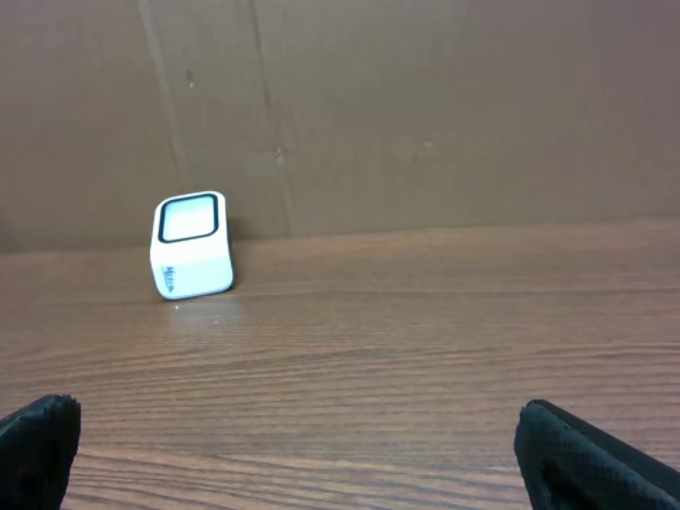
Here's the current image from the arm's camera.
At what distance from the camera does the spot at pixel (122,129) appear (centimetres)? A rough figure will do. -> I'd estimate 62 centimetres.
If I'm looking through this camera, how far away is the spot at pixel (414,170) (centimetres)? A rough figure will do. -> It's about 61 centimetres away.
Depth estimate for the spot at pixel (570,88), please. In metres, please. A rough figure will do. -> Depth: 0.55 metres.
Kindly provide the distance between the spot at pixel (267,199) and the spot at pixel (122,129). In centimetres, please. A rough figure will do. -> My estimate is 22 centimetres.
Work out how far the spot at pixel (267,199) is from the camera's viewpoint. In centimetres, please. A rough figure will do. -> I'd say 65 centimetres.
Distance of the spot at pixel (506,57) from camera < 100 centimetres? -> yes
